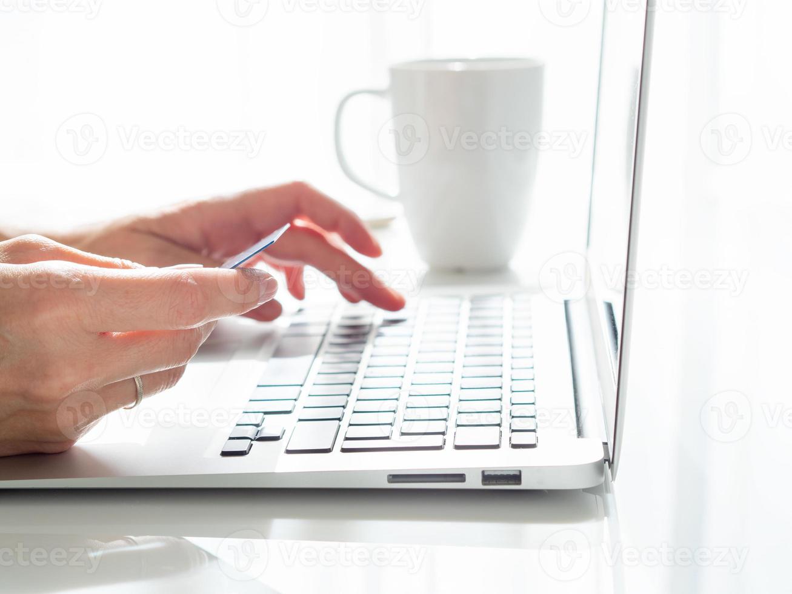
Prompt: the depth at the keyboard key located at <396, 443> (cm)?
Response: About 42.5 centimetres

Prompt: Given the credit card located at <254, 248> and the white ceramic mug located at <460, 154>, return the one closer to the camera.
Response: The credit card

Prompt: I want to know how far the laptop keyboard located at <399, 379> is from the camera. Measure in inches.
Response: About 18.8 inches

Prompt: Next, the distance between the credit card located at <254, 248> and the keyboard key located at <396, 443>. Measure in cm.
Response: About 8.8 centimetres

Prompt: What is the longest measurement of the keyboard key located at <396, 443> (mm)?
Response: About 36 millimetres

